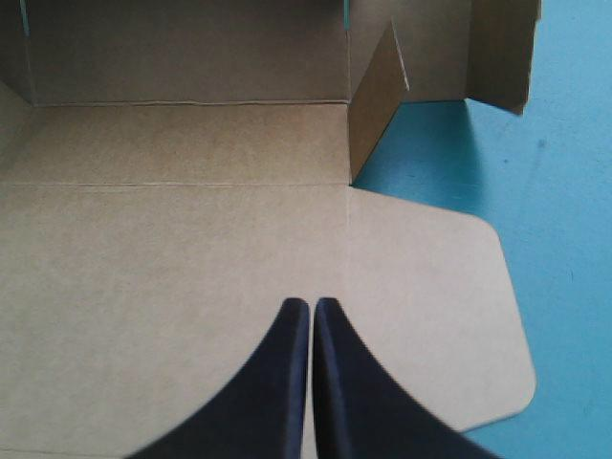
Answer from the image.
Along the viewing direction, how far away is pixel column 491, row 441? (Unit: mm) -> 234
Which one is less deep in the scene, pixel column 346, row 98 or pixel column 513, row 325? -> pixel column 513, row 325
Pixel column 56, row 371 nearer to the lens than pixel column 370, row 240? -> Yes
Depth of pixel column 309, row 103 from the viewer? (Unit: mm) -> 410
Find the distance between pixel column 183, row 271 and the camera. (Unit: mm) -> 299
Measure pixel column 183, row 271 to pixel column 346, row 98, straight line. (Unit: mm) -> 209
